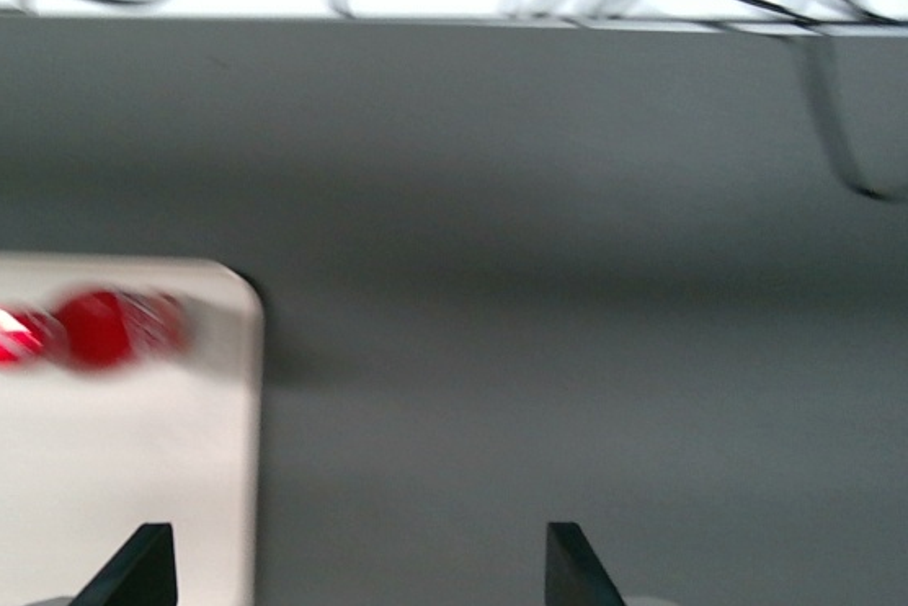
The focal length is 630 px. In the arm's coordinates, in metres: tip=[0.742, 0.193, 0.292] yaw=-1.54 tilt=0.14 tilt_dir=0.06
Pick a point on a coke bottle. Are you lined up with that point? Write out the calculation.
Coke bottle: pixel (82, 327)
Spot straight below the gripper: (384, 398)
Gap right in the image ≈ -0.151 m
Gap up in the image ≈ 0.055 m
Image right, in the arm's axes = (cos(yaw), sin(yaw)) = (cos(-1.54), sin(-1.54)) = (0.031, -1.000)
Image up, in the arm's axes = (-sin(yaw), cos(yaw)) = (1.000, 0.031)
Move = gap right × image right + gap up × image up = -0.151 × (0.031, -1.000) + 0.055 × (1.000, 0.031) = (0.050, 0.153) m
Target = tip + move = (0.742, 0.193) + (0.050, 0.153) = (0.792, 0.346) m
Distance to move = √(0.050² + 0.153²) = 0.161 m
Lined up (within 0.02 m)? 0.161 ≥ 0.02, so no
